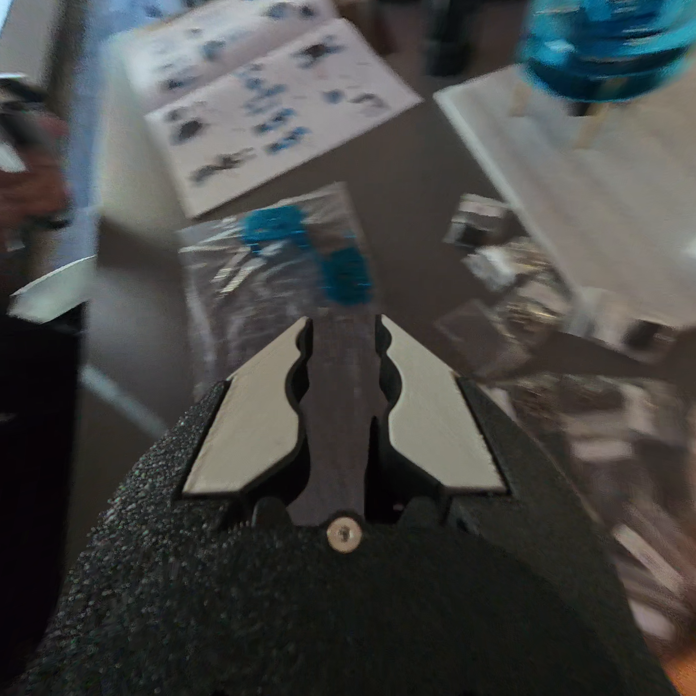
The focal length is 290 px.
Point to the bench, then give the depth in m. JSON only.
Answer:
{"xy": [410, 195], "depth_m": 0.285}

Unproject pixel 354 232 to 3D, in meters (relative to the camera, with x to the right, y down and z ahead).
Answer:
(0.006, -0.110, 0.280)

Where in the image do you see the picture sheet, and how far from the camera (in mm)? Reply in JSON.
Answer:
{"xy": [263, 105], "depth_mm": 362}

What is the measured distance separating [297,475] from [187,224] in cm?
33.9

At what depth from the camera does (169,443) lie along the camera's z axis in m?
0.07

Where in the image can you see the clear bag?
(241, 286)

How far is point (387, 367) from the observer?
106 mm

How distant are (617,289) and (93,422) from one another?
0.44 metres

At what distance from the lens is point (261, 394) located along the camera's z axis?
87 mm

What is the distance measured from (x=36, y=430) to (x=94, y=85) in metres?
2.88

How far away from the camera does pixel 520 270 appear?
0.751 feet

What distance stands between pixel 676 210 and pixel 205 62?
561 mm

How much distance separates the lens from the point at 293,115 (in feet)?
1.15

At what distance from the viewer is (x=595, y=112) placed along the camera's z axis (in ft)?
0.79

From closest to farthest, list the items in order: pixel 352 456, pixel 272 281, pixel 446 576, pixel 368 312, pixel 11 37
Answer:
pixel 446 576 → pixel 352 456 → pixel 368 312 → pixel 272 281 → pixel 11 37

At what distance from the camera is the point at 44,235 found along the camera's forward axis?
4.961 ft

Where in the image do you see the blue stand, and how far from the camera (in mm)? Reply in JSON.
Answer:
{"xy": [610, 56], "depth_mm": 203}

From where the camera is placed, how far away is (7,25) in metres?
1.84

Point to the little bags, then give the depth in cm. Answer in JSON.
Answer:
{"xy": [501, 271], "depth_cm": 23.1}

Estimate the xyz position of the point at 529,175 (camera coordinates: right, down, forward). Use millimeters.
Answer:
(165, -157, 266)

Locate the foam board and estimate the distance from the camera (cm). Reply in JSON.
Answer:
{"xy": [587, 195], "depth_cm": 25.0}

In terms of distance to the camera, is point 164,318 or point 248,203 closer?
point 164,318

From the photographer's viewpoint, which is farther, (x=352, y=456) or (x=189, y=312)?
(x=189, y=312)
